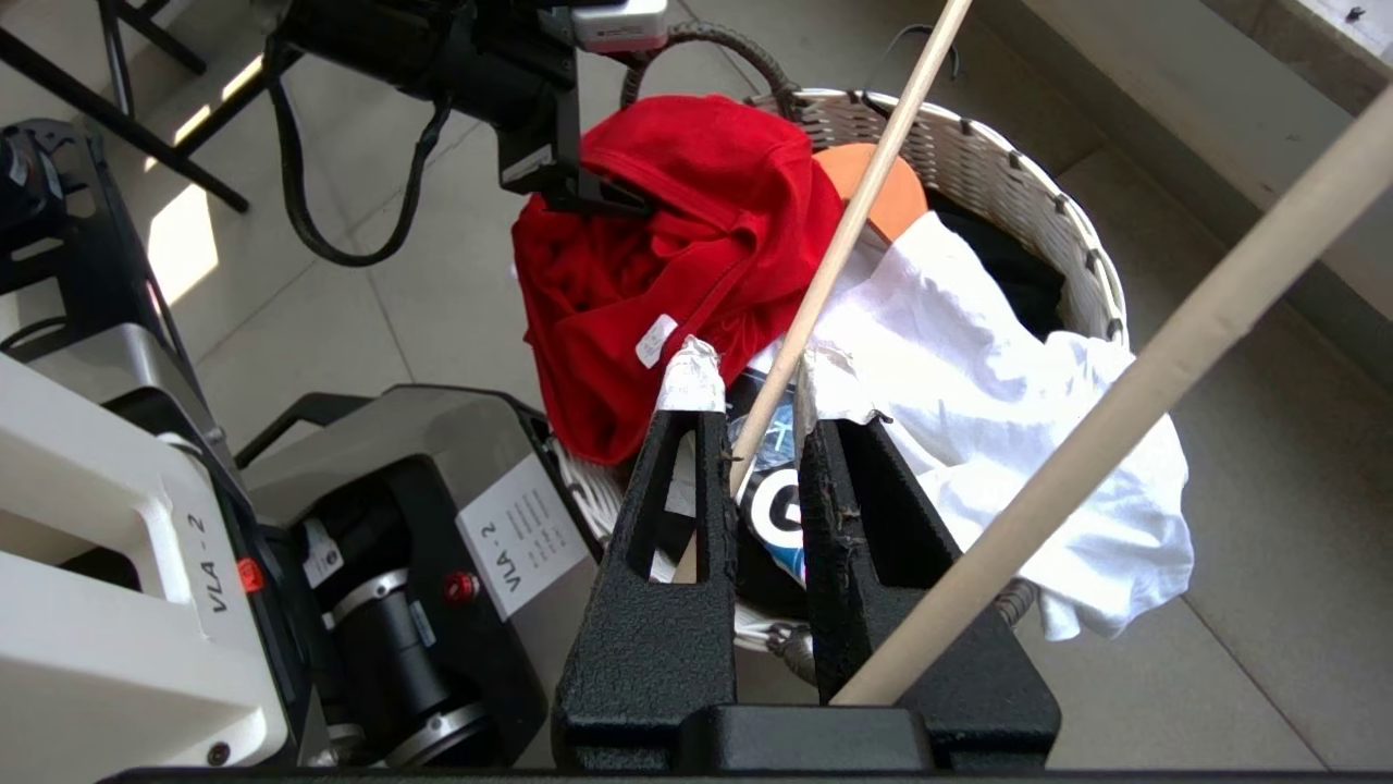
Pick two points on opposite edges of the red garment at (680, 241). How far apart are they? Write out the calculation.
Real span ≈ 20.8 cm
Opposite edges: (534, 351), (810, 144)
Span in the image = √((810 − 534)² + (351 − 144)²) = 345 px
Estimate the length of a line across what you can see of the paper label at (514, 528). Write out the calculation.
Real span ≈ 9.7 cm
Opposite edges: (492, 485), (545, 586)
Span in the image = √((545 − 492)² + (586 − 485)²) = 114 px
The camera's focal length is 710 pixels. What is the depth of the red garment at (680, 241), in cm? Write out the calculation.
Depth = focal length × real span ÷ span in the image = 710 × 20.8 ÷ 345 = 42.8 cm
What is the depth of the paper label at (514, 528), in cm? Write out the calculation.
Depth = focal length × real span ÷ span in the image = 710 × 9.7 ÷ 114 = 60.4 cm
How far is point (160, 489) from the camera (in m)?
0.42
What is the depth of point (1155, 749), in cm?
59.2
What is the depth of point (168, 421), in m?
0.50
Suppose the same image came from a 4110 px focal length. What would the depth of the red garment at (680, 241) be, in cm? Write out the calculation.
Depth = focal length × real span ÷ span in the image = 4110 × 20.8 ÷ 345 = 247.8 cm
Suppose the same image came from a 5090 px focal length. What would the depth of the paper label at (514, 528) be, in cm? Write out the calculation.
Depth = focal length × real span ÷ span in the image = 5090 × 9.7 ÷ 114 = 433.1 cm
